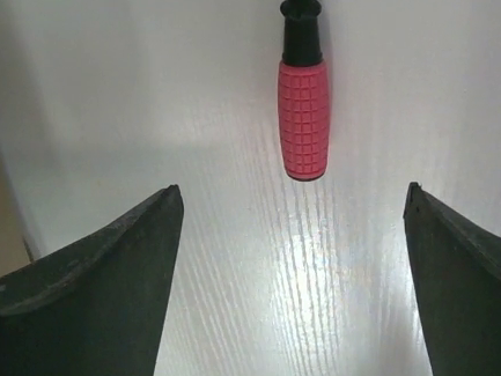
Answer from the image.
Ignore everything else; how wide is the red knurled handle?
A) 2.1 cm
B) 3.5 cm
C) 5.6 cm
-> A
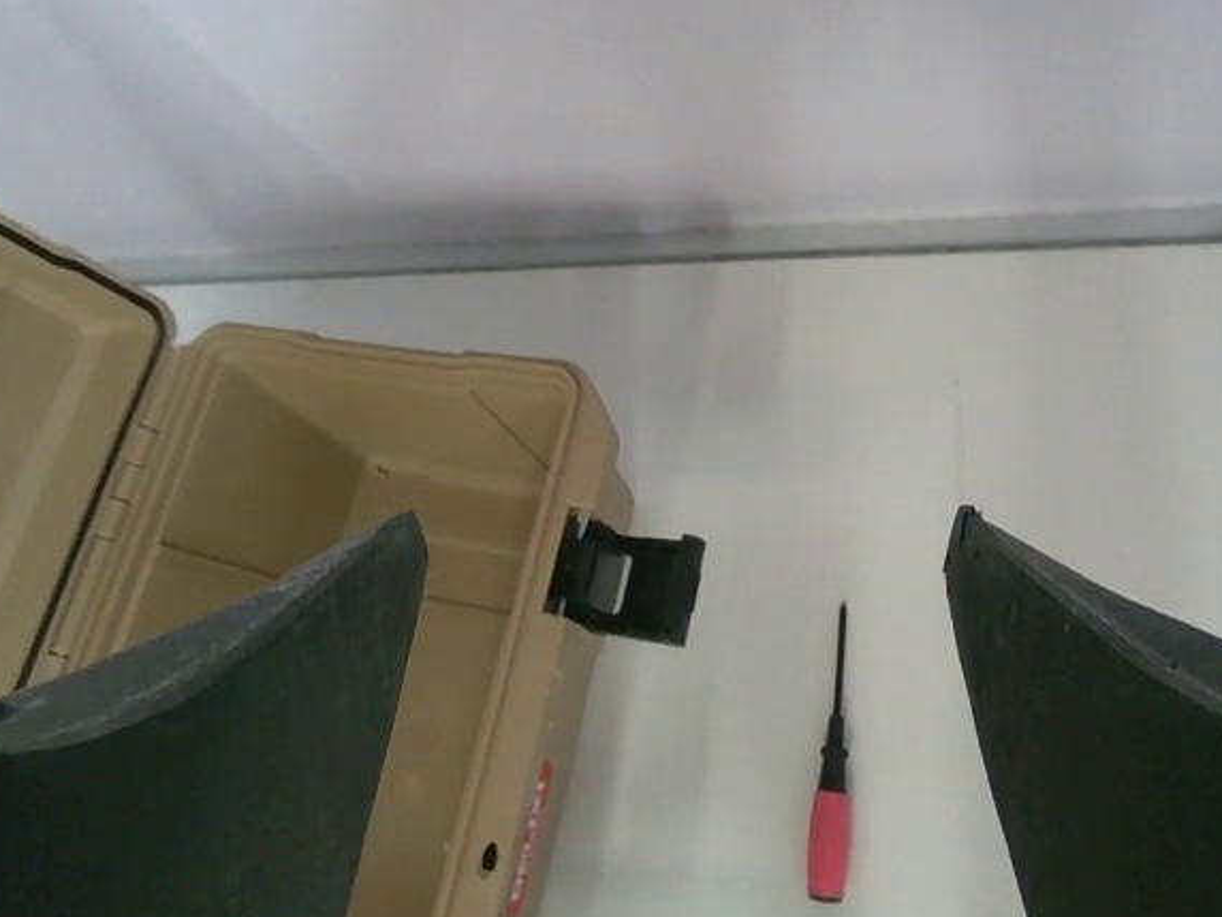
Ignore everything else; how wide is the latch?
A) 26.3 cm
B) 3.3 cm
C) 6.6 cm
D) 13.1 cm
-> C
